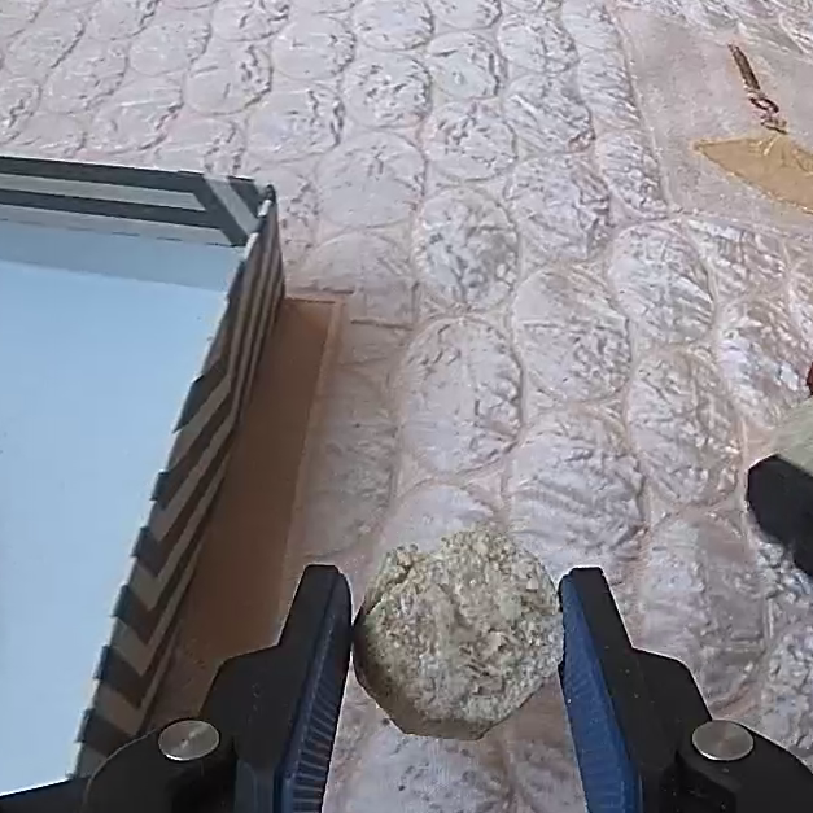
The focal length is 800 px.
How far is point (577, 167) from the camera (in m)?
0.238
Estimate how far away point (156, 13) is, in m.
0.274
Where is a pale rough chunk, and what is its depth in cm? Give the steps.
Location: (462, 619)
Edges: (375, 697), (536, 560)
Size in the image = sqrt((536 - 375)^2 + (697 - 560)^2) = 211 px
Actual size: about 3.1 cm
Distance = focal length * actual size / size in the image = 800 * 3.1 / 211 = 11.8 cm
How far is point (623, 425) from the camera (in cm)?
18.7
